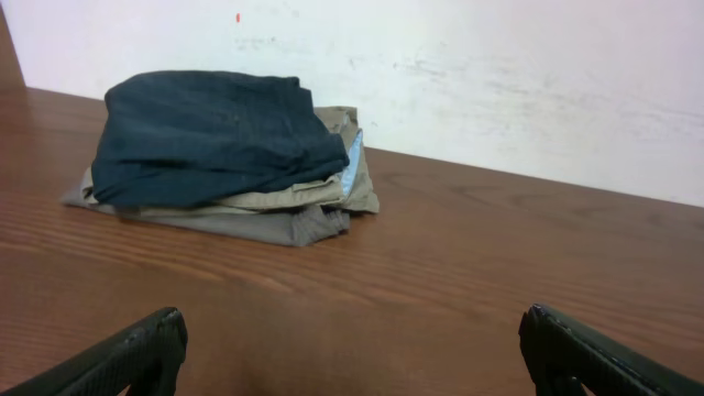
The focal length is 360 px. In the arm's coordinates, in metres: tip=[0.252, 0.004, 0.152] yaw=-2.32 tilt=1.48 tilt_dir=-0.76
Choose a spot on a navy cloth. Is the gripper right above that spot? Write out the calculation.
Navy cloth: pixel (216, 135)
Where the gripper would land: below the picture
Error right in the picture ≈ -0.134 m
Error up in the picture ≈ 0.296 m
Picture right, in the arm's axes = (cos(yaw), sin(yaw)) = (cos(-2.32), sin(-2.32)) = (-0.681, -0.732)
Picture up, in the arm's axes = (-sin(yaw), cos(yaw)) = (0.732, -0.681)
Move = error right × picture right + error up × picture up = -0.134 × (-0.681, -0.732) + 0.296 × (0.732, -0.681) = (0.308, -0.103) m
New position = tip + move = (0.252, 0.004) + (0.308, -0.103) = (0.560, -0.099) m
Distance to move = √(0.308² + (-0.103)²) = 0.325 m
Lined up (within 0.02 m)? 0.325 ≥ 0.02, so no
